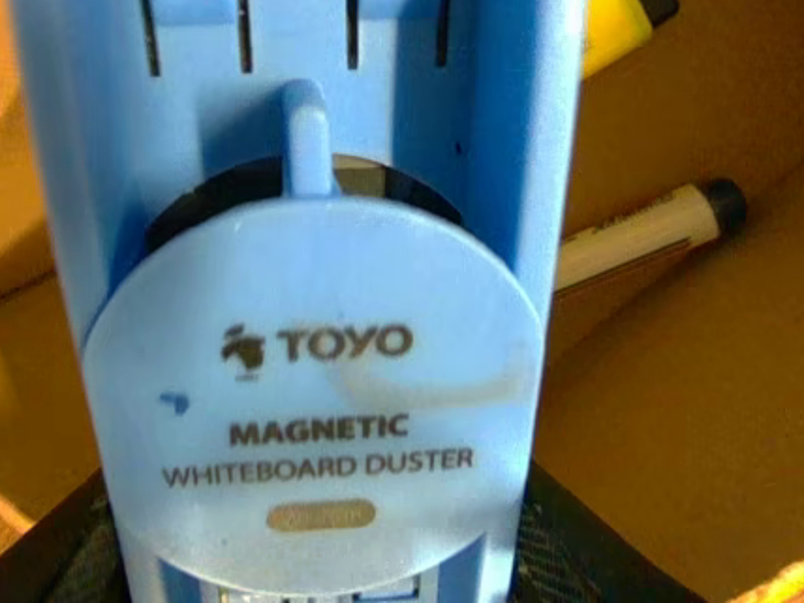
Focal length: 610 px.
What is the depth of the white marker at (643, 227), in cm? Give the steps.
Actual size ≈ 1.4 cm
Edges: (637, 211), (655, 257)
Apparent size = √((655 − 637)² + (257 − 211)²) = 49 px
Distance = focal length × actual size ÷ apparent size = 610 × 1.4 ÷ 49 = 17.4 cm
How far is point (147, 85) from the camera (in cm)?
6.7
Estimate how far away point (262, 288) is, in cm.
6.0
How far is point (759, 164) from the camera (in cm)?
16.4
